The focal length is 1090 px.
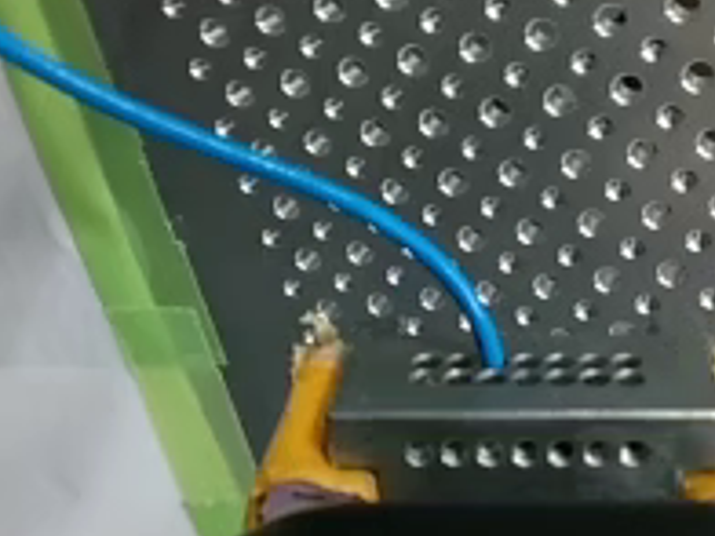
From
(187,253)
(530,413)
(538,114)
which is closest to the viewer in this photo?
(530,413)

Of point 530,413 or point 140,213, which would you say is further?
point 140,213

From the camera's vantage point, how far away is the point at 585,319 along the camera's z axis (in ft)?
1.120

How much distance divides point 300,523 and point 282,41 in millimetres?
261

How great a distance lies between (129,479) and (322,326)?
0.455 feet

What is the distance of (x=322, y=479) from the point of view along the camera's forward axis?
11.4 cm

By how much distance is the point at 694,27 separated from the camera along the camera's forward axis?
28.0cm

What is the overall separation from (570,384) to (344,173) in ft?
0.775

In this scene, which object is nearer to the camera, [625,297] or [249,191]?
[625,297]

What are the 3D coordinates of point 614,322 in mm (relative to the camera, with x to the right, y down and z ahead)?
(80, 17, 338)

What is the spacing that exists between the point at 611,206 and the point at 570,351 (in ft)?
0.671

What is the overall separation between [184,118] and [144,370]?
11.0 cm

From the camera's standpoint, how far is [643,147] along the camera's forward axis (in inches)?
12.09

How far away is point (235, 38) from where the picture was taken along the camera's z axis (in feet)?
1.106

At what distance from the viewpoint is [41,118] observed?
383 mm

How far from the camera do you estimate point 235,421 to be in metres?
0.426

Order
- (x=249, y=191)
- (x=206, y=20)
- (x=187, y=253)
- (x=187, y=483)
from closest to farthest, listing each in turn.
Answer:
1. (x=206, y=20)
2. (x=249, y=191)
3. (x=187, y=253)
4. (x=187, y=483)

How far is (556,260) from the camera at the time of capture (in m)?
0.334

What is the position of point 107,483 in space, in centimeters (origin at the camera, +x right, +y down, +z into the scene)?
(-10.2, 8.9, 47.8)

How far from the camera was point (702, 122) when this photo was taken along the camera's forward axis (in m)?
0.293

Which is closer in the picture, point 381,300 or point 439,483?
point 439,483

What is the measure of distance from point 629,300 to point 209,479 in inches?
7.76

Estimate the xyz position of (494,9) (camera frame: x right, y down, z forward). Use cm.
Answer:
(3.8, -7.2, 30.3)
